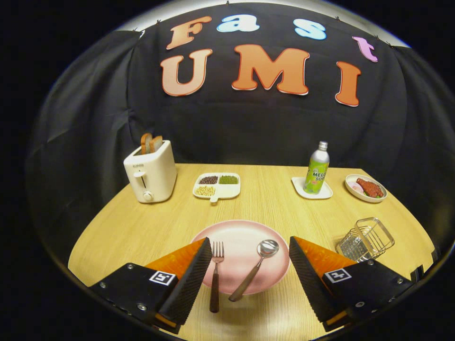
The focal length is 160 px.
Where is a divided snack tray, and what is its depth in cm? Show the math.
Position in the image: (218, 185)
Opposite edges: (193, 187), (240, 187)
Size in the image = 240 - 193 = 47 px
True size ≈ 15.5 cm
Distance = focal length · true size / size in the image = 160 · 15.5 / 47 = 52.8 cm
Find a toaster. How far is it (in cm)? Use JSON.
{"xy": [150, 176], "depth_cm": 36.0}
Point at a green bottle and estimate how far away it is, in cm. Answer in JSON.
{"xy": [317, 169], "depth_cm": 43.1}
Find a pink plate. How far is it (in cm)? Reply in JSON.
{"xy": [238, 238], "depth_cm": 31.1}
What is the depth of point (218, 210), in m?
0.405
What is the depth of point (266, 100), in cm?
61.0
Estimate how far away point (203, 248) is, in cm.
11.8
